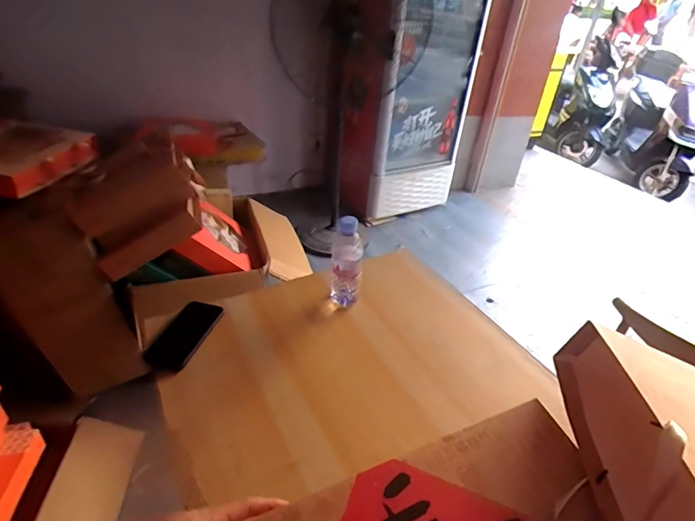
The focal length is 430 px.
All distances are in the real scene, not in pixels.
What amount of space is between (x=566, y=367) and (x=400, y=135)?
6.869ft

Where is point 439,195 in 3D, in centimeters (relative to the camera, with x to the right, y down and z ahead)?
(60.9, -43.3, 287.7)

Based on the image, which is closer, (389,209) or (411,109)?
(411,109)

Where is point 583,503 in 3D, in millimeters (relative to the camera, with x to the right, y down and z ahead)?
(251, 258, 460)

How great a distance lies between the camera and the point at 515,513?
456 mm

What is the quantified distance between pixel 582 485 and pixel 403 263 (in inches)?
23.43

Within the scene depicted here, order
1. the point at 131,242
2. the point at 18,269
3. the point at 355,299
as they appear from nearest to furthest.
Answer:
1. the point at 355,299
2. the point at 18,269
3. the point at 131,242

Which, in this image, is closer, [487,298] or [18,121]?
[18,121]

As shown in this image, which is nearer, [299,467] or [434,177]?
[299,467]

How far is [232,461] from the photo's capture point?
58.8cm

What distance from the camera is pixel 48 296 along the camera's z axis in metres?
1.212

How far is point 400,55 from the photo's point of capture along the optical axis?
2118 mm

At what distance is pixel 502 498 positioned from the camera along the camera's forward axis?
0.466 meters

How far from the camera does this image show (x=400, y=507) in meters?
0.449

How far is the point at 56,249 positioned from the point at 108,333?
1.059 ft

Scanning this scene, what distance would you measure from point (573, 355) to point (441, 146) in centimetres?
229.5

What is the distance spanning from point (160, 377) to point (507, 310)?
1.802m

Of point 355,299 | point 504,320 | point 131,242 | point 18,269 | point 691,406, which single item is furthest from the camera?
point 504,320

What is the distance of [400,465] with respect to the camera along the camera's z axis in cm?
48.1

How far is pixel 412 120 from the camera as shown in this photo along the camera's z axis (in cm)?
247.4

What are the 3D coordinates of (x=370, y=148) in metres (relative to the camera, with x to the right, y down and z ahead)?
(0.147, -0.719, 2.781)

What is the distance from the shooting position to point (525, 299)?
2265mm

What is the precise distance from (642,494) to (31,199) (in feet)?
4.809
